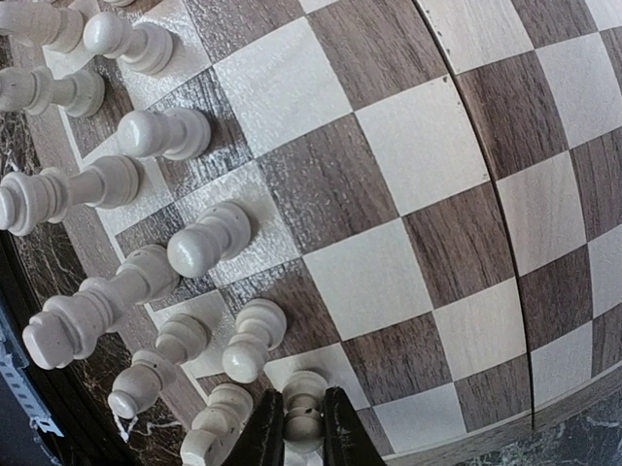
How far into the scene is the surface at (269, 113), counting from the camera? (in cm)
8.6 cm.
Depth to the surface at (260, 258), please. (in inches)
3.8 in.
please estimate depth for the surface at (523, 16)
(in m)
0.066 m.
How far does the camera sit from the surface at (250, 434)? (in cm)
6.6 cm.
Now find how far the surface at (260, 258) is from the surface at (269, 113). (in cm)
4.2 cm.
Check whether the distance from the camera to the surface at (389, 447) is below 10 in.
Yes.
